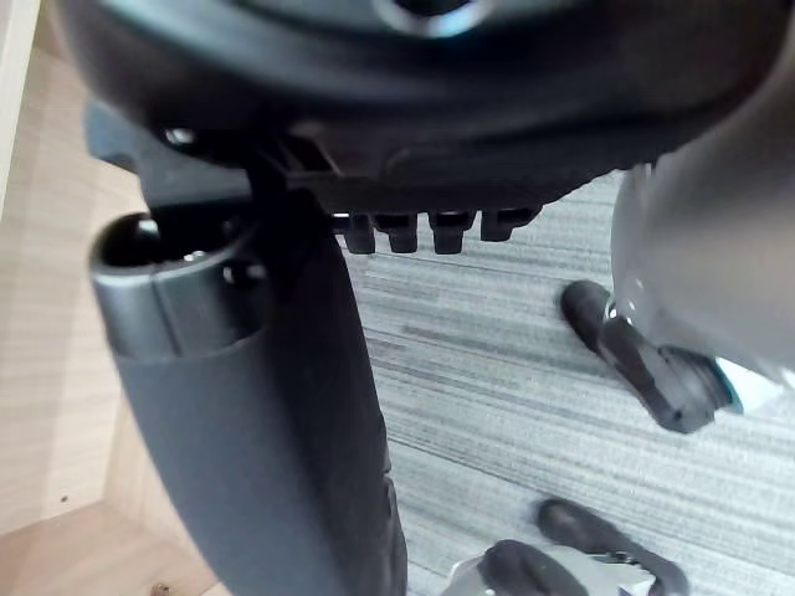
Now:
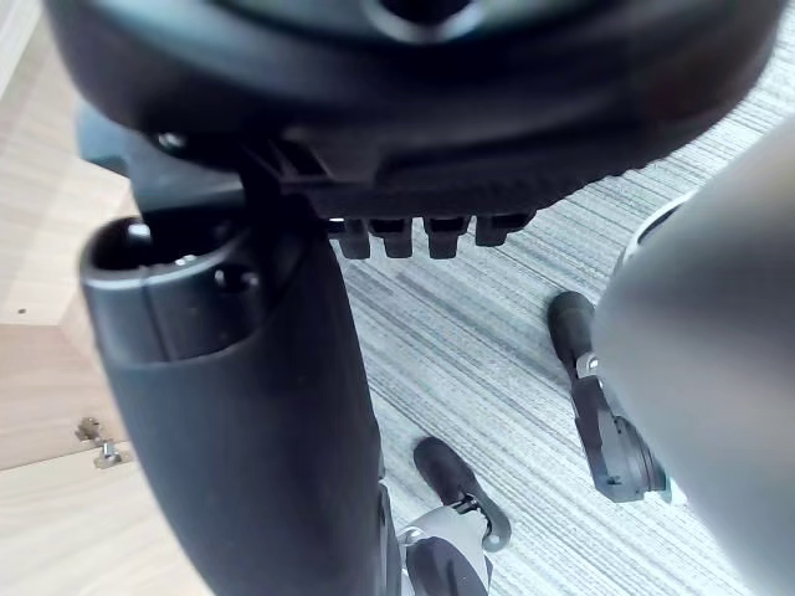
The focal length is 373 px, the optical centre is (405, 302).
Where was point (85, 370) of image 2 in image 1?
[140, 536]
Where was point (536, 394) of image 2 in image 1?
[585, 395]
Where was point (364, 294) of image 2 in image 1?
[379, 359]
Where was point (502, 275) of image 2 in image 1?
[502, 291]
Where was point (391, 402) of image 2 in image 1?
[446, 457]
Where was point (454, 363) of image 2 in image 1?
[491, 394]
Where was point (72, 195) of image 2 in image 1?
[79, 370]
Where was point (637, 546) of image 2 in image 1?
[756, 514]
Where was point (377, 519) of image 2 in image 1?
on the gripper
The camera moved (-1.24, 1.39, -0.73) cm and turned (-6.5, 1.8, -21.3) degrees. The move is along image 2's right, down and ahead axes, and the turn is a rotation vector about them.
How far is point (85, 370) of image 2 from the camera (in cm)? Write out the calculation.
Match in image 1: (140, 536)
Lens distortion: small
With the camera's turn undone = (140, 536) rotated by (6.5, -1.8, 21.3) degrees = (77, 378)
Parallax in x = 77 - 85 = -8 px, too small to triangulate
Depth by eye ≈ 71.4 cm
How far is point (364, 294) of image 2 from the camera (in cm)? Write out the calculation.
Match in image 1: (379, 359)
Lens distortion: small
With the camera's turn undone = (379, 359) rotated by (6.5, -1.8, 21.3) degrees = (357, 302)
Parallax in y = 302 - 294 = 8 px, too small to triangulate
Depth by eye ≈ 67.3 cm
